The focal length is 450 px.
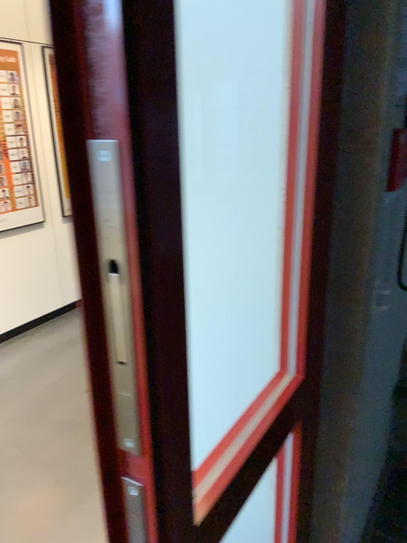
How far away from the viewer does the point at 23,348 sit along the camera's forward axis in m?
3.38

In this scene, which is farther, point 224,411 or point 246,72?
point 224,411

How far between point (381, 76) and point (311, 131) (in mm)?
180

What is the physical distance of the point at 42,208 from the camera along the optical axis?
358 cm

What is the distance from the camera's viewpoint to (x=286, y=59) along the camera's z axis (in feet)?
3.14

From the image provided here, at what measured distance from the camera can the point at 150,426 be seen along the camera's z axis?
52 centimetres

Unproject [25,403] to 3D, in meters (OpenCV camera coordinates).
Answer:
(-1.06, 0.82, 2.70)

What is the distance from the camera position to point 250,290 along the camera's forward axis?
50.4 inches

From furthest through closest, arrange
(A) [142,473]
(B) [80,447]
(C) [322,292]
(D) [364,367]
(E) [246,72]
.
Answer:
(B) [80,447]
(E) [246,72]
(D) [364,367]
(C) [322,292]
(A) [142,473]

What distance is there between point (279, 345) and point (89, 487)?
1.53 metres

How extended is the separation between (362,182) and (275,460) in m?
0.63

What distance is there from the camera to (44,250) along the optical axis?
3.64 m

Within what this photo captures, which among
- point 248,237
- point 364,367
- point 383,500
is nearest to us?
point 364,367

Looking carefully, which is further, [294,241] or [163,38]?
[294,241]

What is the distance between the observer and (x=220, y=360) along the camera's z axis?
1315 millimetres

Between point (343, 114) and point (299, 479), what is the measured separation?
80 cm

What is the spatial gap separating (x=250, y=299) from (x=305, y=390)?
39 centimetres

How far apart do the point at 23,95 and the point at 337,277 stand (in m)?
3.09

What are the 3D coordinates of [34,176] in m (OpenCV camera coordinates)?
(-1.30, -0.69, 3.48)

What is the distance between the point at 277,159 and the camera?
44.7 inches

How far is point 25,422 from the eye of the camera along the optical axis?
2.52 metres

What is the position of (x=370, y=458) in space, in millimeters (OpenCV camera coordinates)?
(615, 703, 1646)

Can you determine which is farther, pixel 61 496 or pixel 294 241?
pixel 61 496
